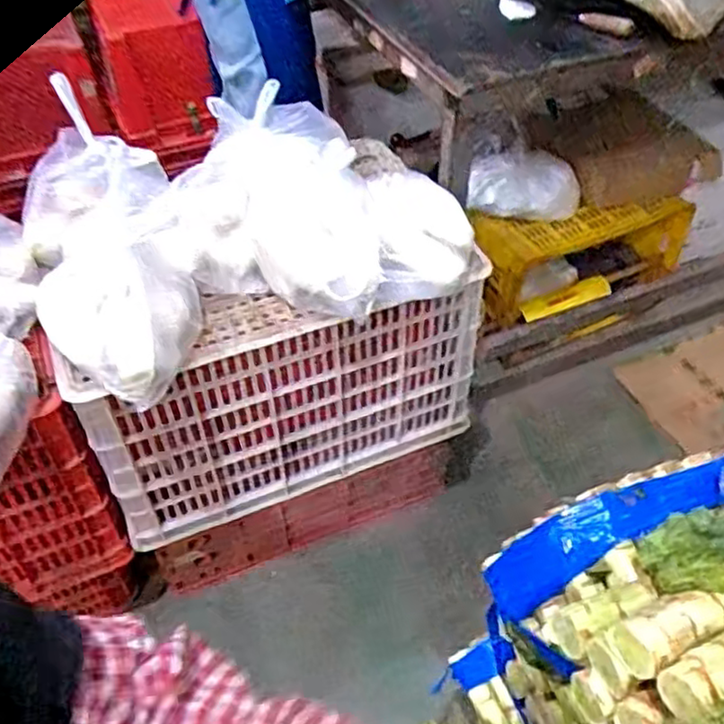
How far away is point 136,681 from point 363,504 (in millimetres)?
1211

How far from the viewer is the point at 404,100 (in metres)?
2.298

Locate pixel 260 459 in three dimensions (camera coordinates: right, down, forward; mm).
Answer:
(-178, 170, 1216)

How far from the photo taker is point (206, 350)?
977mm

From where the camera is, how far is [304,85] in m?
2.286

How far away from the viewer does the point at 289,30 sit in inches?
74.87

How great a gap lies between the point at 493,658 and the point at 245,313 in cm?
64.2

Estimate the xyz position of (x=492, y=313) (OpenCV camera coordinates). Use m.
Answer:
(0.381, -0.140, 2.026)

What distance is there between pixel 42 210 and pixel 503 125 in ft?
4.362

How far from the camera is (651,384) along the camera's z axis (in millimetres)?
1980

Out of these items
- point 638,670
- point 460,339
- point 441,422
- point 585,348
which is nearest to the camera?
point 638,670

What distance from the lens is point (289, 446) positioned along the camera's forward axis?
123.1 centimetres

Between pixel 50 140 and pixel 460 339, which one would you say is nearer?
pixel 50 140

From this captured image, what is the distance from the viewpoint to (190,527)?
124.9 centimetres

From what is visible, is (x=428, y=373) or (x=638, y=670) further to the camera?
(x=428, y=373)

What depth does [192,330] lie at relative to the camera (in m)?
0.976

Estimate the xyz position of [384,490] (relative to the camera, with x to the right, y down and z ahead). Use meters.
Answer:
(0.048, 0.279, 1.505)

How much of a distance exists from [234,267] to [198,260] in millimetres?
60

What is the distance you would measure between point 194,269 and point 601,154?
3.914ft

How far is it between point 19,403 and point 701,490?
2.727 ft

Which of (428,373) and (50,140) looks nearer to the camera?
(50,140)

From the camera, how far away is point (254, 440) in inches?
46.12

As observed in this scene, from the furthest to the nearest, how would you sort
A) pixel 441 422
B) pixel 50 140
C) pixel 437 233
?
1. pixel 441 422
2. pixel 437 233
3. pixel 50 140
